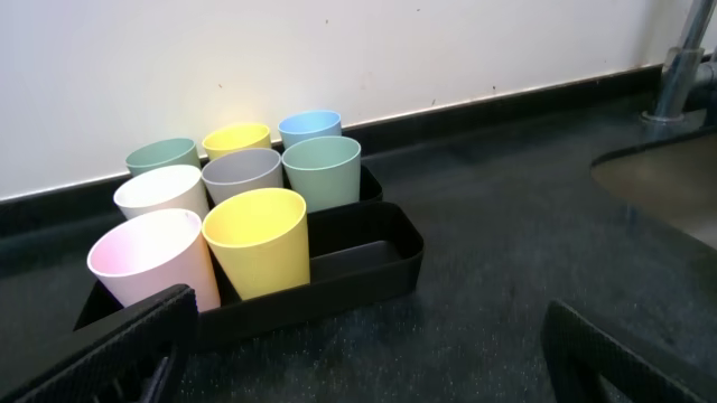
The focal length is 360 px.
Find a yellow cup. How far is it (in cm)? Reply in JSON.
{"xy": [254, 231], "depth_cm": 29.5}
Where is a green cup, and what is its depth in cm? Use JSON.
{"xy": [155, 152], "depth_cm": 42.1}
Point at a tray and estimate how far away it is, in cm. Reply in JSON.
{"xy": [364, 236], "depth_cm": 34.8}
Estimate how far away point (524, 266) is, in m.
0.309
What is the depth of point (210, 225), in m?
0.265
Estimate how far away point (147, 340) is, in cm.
8.4
